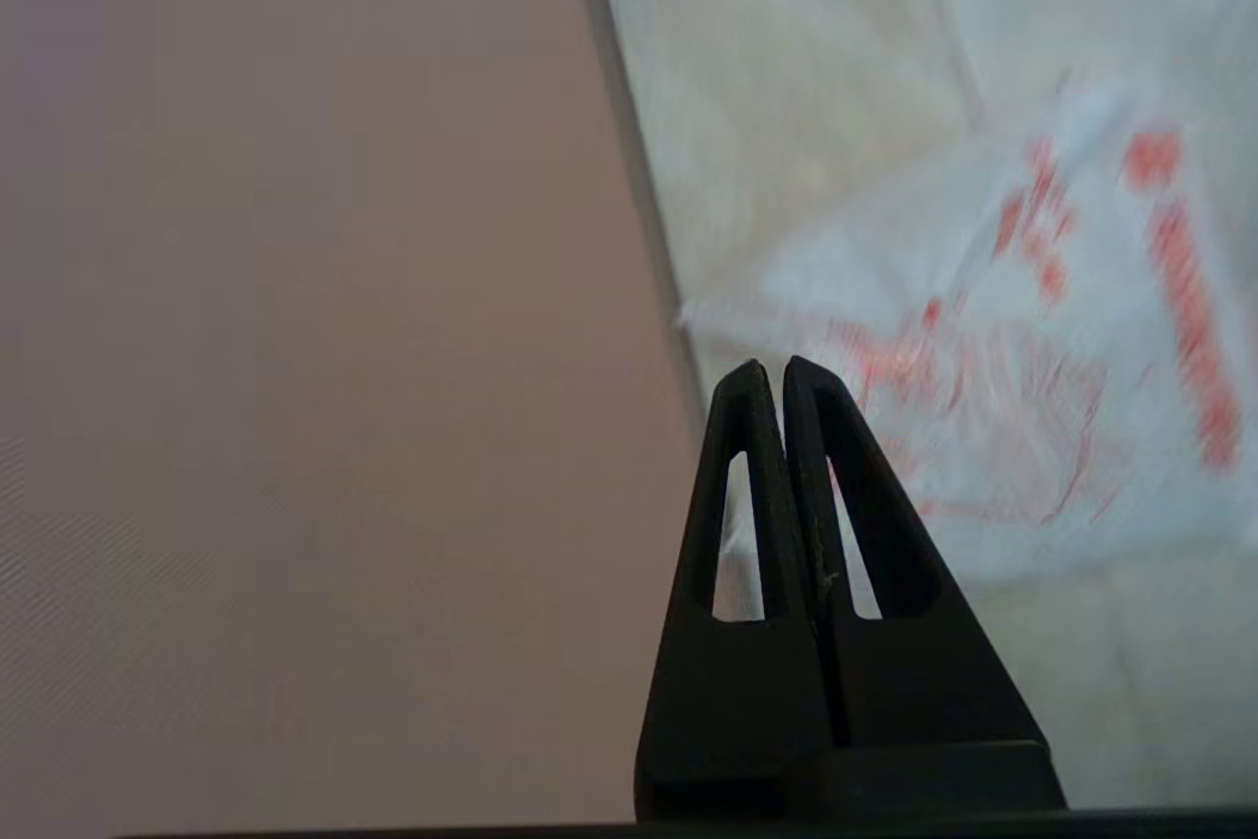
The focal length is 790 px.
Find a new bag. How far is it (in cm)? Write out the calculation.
Position in the image: (1022, 339)
Opposite edges: (907, 171), (1085, 564)
Size in the image = sqrt((1085 - 907)^2 + (564 - 171)^2) = 431 px
Physical size: about 33.5 cm
Distance from the camera = focal length * physical size / size in the image = 790 * 33.5 / 431 = 61.4 cm
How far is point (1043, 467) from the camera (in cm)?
59.0
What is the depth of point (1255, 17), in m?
0.68
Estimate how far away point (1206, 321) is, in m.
0.62
